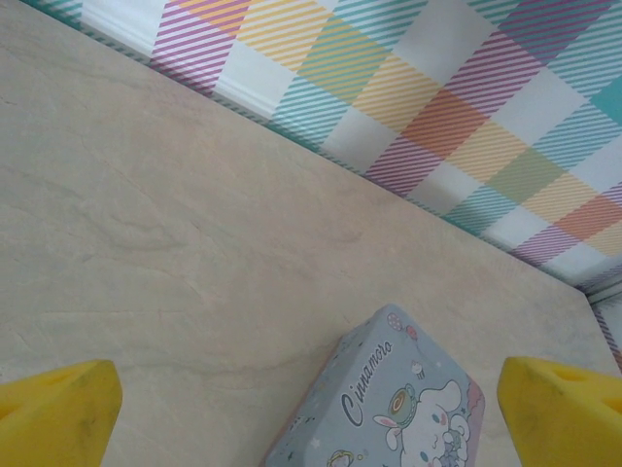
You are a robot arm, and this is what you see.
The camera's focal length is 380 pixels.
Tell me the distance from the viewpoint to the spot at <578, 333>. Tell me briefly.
Close to 0.673 m.
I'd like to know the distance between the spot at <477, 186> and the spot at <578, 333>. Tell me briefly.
The distance is about 0.330 m.
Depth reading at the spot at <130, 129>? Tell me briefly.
Around 0.412 m.
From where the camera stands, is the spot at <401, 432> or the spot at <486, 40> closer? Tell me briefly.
The spot at <401, 432> is in front.
